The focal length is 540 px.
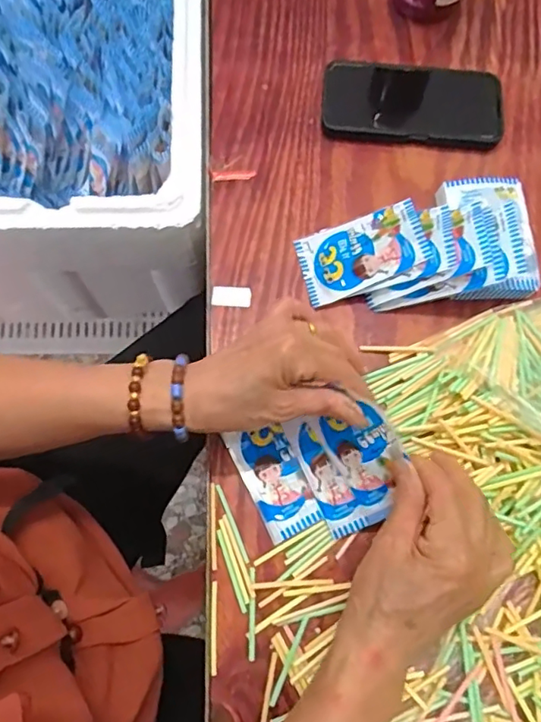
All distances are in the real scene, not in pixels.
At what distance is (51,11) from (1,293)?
0.293m

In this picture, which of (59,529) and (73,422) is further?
(59,529)

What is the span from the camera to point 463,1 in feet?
1.843

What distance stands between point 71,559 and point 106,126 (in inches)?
15.71

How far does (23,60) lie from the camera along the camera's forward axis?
1.821ft

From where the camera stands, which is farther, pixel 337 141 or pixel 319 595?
pixel 337 141

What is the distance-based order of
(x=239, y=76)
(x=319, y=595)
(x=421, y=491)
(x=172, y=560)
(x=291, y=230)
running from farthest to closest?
(x=172, y=560)
(x=239, y=76)
(x=291, y=230)
(x=319, y=595)
(x=421, y=491)

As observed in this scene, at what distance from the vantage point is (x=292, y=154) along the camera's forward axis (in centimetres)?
50.5

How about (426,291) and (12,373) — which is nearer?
(12,373)

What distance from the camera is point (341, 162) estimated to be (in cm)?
50.3

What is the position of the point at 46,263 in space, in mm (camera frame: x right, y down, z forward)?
(-215, -93, 526)

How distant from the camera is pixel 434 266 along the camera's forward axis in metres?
0.426

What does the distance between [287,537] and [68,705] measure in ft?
0.565

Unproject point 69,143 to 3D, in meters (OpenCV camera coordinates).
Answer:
(-0.210, -0.226, 0.577)

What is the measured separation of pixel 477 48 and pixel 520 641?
21.21 inches

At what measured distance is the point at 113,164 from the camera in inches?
20.74

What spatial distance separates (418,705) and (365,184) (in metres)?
0.419

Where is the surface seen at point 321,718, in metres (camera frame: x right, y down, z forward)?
(0.028, 0.198, 0.288)

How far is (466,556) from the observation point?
296 mm

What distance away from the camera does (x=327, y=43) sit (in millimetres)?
543

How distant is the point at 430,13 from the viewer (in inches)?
21.04

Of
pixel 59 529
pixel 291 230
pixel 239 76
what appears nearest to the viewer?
pixel 59 529

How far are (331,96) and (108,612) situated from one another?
623 millimetres
